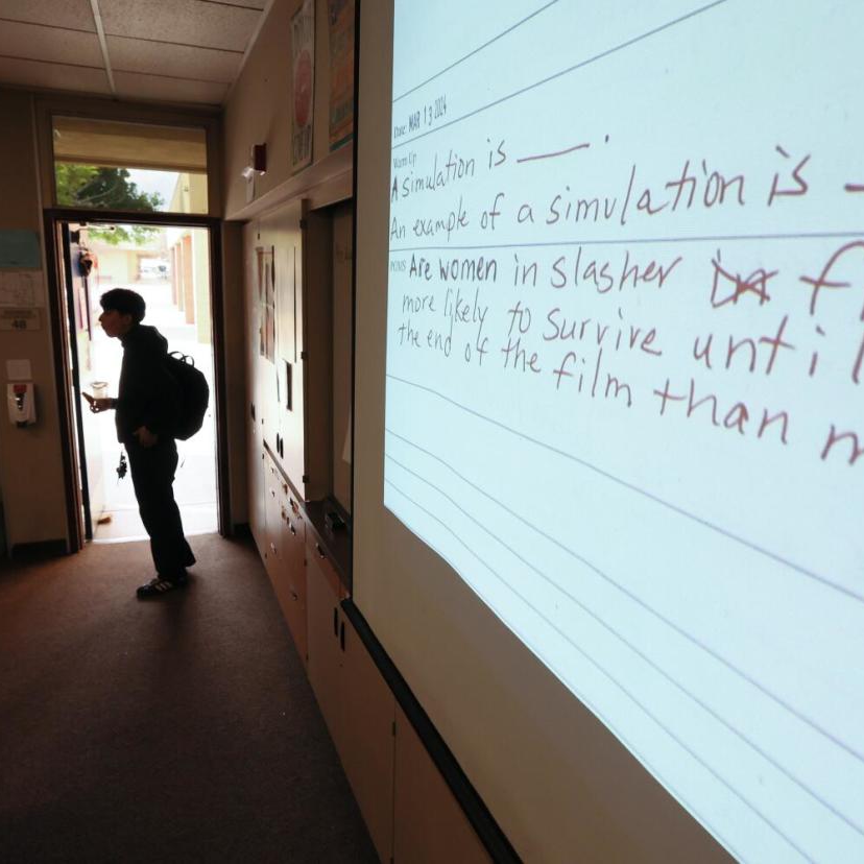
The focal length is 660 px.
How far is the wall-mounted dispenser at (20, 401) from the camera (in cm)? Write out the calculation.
Edges: (20, 381), (23, 427)
True size ≈ 25.9 cm
Size in the image = √((23 − 20)² + (427 − 381)²) = 46 px
Distance = focal length × true size ÷ size in the image = 660 × 25.9 ÷ 46 = 371.6 cm
